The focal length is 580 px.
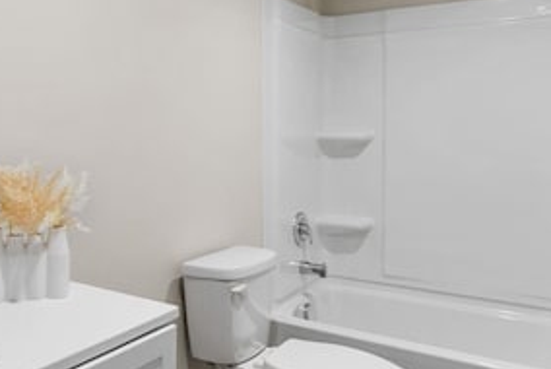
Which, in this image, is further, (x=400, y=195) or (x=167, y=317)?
(x=400, y=195)

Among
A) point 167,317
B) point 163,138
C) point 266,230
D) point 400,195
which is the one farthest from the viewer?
point 400,195

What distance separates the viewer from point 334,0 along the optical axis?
364 cm

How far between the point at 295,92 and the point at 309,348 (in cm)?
142

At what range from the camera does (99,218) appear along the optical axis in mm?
1881

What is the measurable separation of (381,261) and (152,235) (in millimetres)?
1791

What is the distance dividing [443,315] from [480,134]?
3.19ft

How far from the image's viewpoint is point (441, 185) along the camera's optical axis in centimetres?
343

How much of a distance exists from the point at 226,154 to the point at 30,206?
1372mm

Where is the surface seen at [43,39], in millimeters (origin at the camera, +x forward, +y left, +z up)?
(1604, 694, 434)

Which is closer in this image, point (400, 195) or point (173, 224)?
point (173, 224)

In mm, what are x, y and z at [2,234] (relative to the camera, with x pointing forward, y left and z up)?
(1303, 656, -121)

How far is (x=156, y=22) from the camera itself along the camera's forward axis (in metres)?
2.12

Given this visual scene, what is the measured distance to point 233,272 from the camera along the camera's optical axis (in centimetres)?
230

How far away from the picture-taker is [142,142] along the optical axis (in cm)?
207

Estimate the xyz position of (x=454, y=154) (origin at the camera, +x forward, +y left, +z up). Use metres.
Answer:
(3.39, -0.93, 0.18)

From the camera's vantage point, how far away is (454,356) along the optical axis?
2.65 m

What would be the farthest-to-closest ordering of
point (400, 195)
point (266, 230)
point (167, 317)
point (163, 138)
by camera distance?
1. point (400, 195)
2. point (266, 230)
3. point (163, 138)
4. point (167, 317)

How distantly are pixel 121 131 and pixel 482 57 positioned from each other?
215cm

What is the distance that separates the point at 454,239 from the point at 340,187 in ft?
2.21

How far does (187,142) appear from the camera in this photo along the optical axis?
2331mm

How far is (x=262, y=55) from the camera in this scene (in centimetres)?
290

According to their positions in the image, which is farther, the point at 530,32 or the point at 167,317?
the point at 530,32
